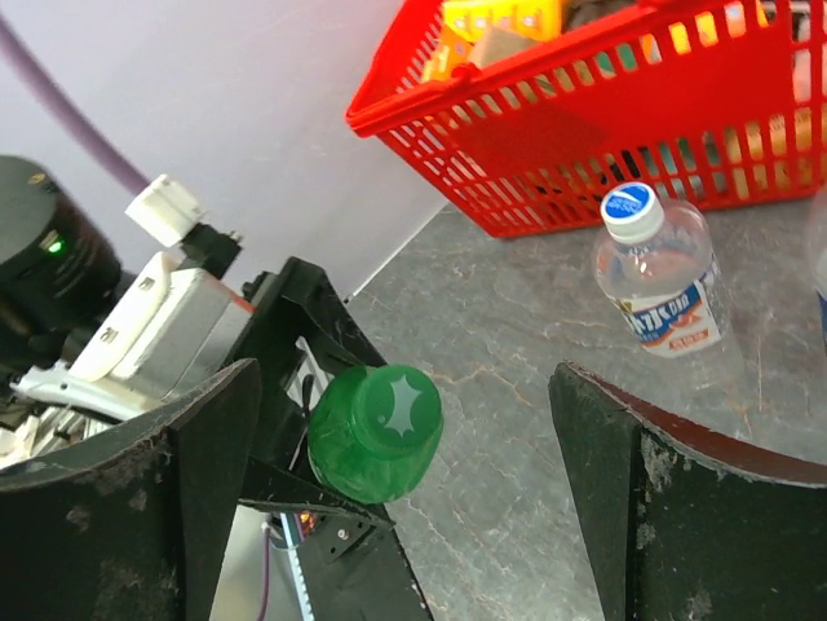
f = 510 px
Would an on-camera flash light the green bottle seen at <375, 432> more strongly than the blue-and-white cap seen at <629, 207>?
Yes
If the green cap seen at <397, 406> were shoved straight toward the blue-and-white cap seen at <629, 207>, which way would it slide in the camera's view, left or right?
Right
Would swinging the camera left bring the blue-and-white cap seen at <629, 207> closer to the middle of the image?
No
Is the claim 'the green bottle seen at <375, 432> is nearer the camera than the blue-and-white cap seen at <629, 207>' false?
No
